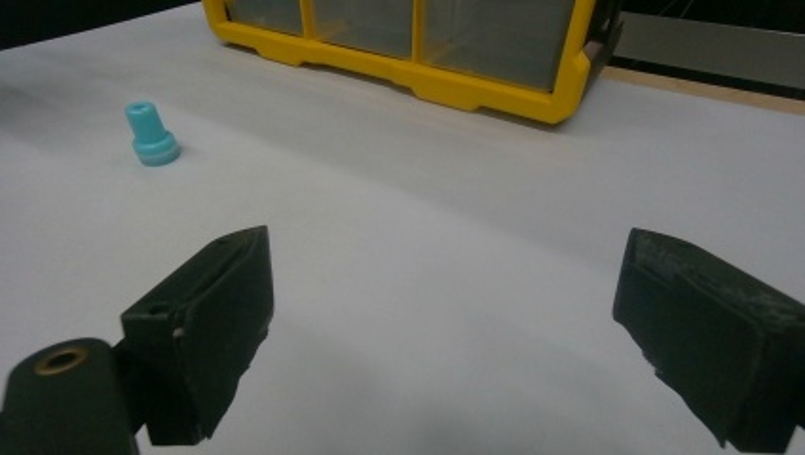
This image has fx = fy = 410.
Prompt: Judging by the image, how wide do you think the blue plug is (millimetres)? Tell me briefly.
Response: Something like 21 mm.

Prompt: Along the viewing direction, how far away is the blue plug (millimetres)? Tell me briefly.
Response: Roughly 271 mm from the viewpoint.

